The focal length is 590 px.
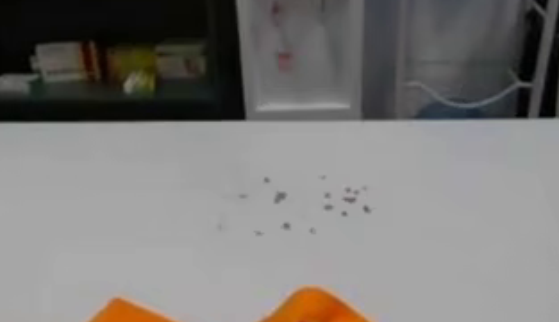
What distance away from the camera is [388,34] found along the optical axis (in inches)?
70.02

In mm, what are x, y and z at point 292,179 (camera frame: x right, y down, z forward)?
(10, 16, 490)

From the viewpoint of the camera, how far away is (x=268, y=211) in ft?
1.463

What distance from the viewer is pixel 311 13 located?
141.9 centimetres

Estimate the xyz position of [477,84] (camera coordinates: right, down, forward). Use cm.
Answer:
(59.1, -22.3, 179.9)

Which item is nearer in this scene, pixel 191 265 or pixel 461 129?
pixel 191 265

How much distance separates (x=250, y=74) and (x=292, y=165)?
3.291 feet

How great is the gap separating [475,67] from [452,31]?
0.427 feet

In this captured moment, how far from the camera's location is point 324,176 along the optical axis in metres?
0.491

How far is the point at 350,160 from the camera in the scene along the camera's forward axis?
514 millimetres

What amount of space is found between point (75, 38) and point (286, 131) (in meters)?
1.465

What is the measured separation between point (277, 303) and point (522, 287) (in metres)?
0.150

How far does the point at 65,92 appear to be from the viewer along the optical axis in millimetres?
1718

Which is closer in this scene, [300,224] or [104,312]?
[104,312]

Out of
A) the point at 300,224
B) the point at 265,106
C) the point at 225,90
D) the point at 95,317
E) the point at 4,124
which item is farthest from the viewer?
the point at 225,90

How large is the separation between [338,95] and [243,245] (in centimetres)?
112.9

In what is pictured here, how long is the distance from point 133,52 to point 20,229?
1.404m

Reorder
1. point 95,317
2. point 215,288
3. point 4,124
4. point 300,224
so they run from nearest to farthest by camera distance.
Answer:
point 95,317 → point 215,288 → point 300,224 → point 4,124

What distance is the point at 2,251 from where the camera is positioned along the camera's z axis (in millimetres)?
416

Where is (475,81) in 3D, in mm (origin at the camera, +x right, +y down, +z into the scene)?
(586, -233, 1800)

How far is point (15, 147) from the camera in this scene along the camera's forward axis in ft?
1.890

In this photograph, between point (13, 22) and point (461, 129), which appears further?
point (13, 22)

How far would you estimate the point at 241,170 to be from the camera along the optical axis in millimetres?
508
